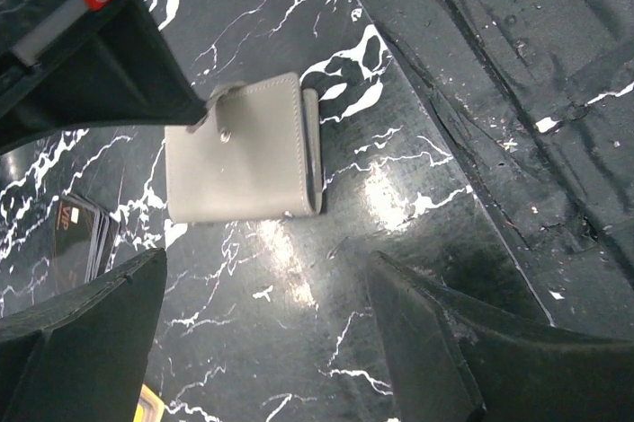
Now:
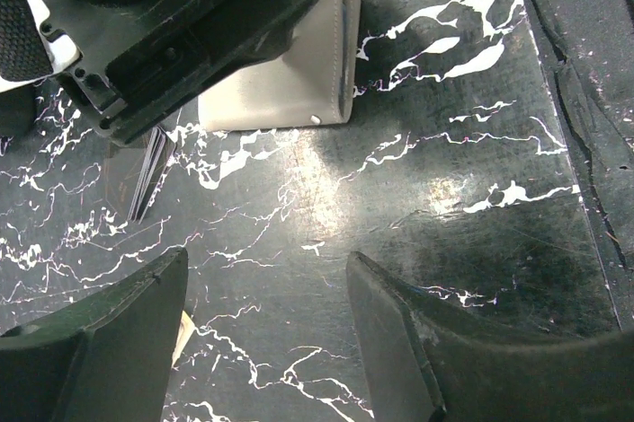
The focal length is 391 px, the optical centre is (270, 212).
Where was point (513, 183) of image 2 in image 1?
[419, 195]
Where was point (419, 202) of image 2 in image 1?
[347, 229]
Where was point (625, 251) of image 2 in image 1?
[525, 234]
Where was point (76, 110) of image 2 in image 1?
[19, 210]
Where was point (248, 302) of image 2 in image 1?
[213, 364]
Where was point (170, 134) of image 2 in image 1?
[113, 214]
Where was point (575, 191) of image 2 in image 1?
[469, 191]
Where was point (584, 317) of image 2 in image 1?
[508, 300]
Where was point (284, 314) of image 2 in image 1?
[249, 368]
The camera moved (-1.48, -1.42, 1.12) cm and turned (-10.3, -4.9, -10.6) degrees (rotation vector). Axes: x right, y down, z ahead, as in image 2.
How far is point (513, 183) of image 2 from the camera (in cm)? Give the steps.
Same point in image 1: (419, 195)
Lens distortion: small
Without the rotation = (419, 195) rotated by (10.3, 4.9, 10.6) degrees = (469, 154)
Parallax in x = 469 - 513 = -44 px
Pixels from centre = 469 - 270 = 199 px
Depth = (focal length × move right - pixels from centre × move ahead) / parallax = (391 × (-1.48) - 199 × 1.12) / (-44) = (-578.68 - 222.88) / (-44) = -801.56 / (-44) = 18.2 cm
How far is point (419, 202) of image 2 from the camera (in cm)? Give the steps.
Same point in image 1: (347, 229)
Lens distortion: small
Without the rotation = (347, 229) rotated by (10.3, 4.9, 10.6) degrees = (385, 176)
Parallax in x = 385 - 419 = -34 px
Pixels from centre = 385 - 270 = 115 px
Depth = (focal length × move right - pixels from centre × move ahead) / parallax = (391 × (-1.48) - 115 × 1.12) / (-34) = (-578.68 - 128.8) / (-34) = -707.48 / (-34) = 20.8 cm
